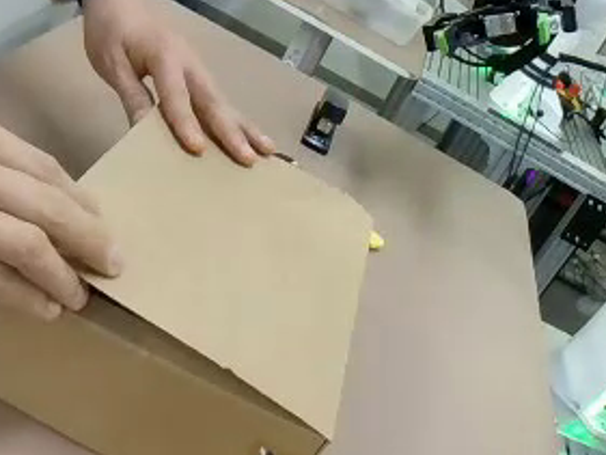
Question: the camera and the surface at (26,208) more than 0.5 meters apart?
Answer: No

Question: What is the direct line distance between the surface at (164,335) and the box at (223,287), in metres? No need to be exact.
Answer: Somewhere around 0.06 meters.

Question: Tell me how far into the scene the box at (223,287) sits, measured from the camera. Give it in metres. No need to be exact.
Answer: About 0.43 meters.

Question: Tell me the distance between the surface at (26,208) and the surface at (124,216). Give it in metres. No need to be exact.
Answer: About 0.10 meters.

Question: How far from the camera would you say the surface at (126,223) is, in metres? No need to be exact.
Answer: I'd estimate 0.43 meters.

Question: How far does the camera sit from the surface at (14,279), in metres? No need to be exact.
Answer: About 0.34 meters from the camera.

